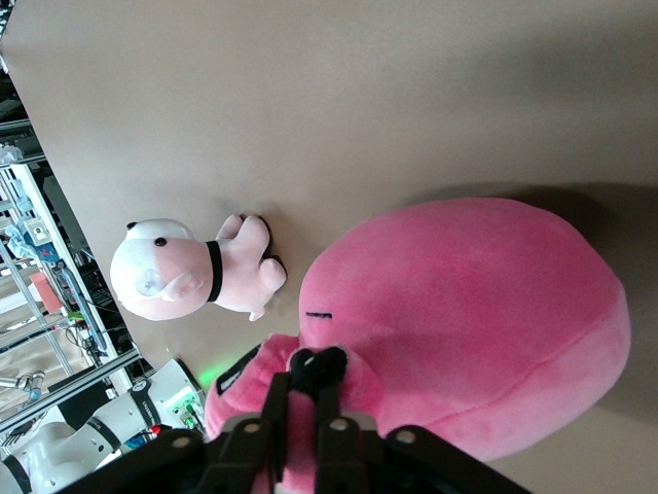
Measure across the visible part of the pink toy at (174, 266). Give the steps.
Actual span ≈ 18.6 cm
Endpoints: (111, 266), (283, 268)
Span in pixels = √((283 − 111)² + (268 − 266)²) = 172 px
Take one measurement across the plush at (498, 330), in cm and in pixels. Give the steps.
Actual span ≈ 15.0 cm
Endpoints: (299, 312), (630, 342)
Span in pixels = √((630 − 299)² + (342 − 312)²) = 332 px
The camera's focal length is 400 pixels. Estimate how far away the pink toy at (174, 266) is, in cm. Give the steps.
Distance = focal length × actual span ÷ span in pixels = 400 × 18.6 ÷ 172 = 43.3 cm
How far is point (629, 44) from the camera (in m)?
0.182
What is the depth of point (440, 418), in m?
0.155
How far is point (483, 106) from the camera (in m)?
0.240
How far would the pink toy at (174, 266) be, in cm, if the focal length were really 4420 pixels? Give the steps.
Distance = focal length × actual span ÷ span in pixels = 4420 × 18.6 ÷ 172 = 478.0 cm
